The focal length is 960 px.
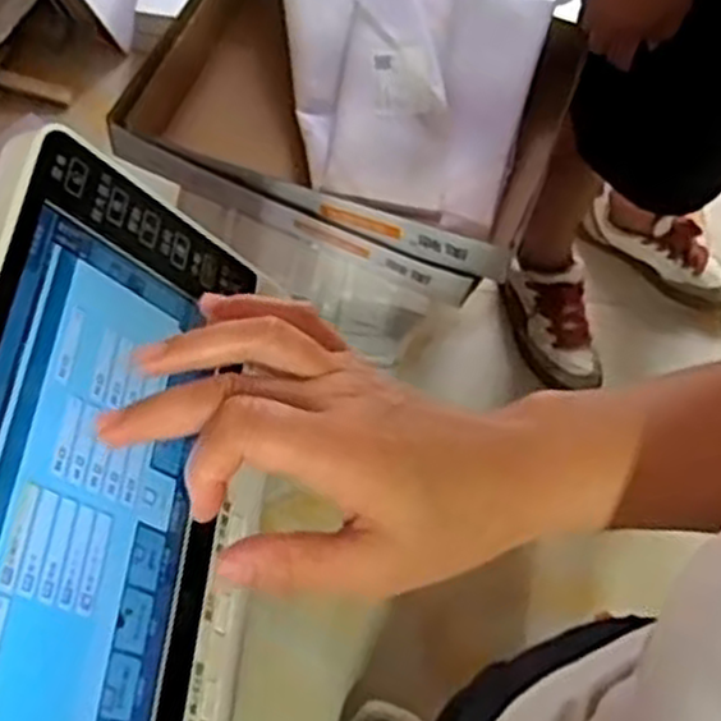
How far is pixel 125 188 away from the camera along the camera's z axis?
1.312 feet

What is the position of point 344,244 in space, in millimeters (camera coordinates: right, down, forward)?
(-21, -131, 1060)

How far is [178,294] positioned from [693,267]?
1373 millimetres

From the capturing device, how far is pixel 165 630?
15.40 inches

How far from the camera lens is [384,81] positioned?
103.9 cm

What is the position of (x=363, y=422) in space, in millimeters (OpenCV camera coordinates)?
(0, 20, 339)

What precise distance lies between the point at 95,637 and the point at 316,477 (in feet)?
0.352

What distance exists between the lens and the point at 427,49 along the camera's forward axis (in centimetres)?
105.5

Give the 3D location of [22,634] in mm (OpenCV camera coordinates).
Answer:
(-118, 93, 336)

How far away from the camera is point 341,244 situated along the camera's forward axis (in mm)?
1064

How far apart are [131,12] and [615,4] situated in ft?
3.526

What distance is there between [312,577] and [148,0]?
159.5cm

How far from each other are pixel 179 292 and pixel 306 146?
0.702 m

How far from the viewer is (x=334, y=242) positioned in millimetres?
1062

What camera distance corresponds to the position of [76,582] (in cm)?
35.8

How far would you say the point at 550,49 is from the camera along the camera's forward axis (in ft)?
3.528

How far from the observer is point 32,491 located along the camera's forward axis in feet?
1.134

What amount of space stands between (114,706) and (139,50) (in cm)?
161.0
